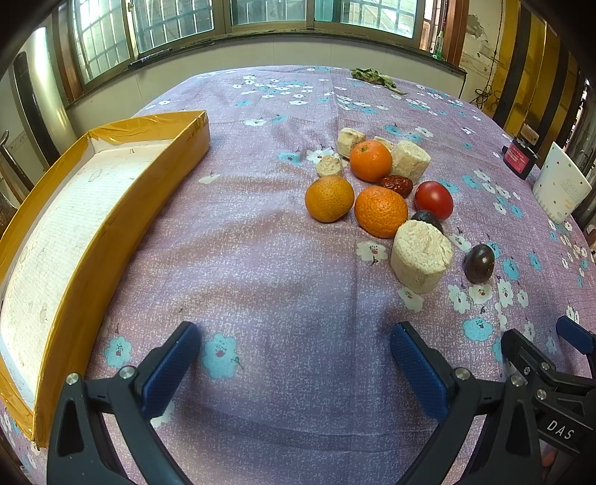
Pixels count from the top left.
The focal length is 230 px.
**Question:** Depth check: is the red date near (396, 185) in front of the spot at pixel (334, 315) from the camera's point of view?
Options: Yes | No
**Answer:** No

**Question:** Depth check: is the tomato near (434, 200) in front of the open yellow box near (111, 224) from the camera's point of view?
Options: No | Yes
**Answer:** No

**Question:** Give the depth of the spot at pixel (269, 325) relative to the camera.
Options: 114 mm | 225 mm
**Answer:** 114 mm

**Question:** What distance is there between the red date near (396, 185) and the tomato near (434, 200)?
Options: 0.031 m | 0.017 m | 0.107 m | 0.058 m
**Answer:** 0.031 m

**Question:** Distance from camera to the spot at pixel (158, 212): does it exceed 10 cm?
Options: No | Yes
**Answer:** Yes

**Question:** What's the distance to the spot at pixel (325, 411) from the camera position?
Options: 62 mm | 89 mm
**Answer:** 89 mm

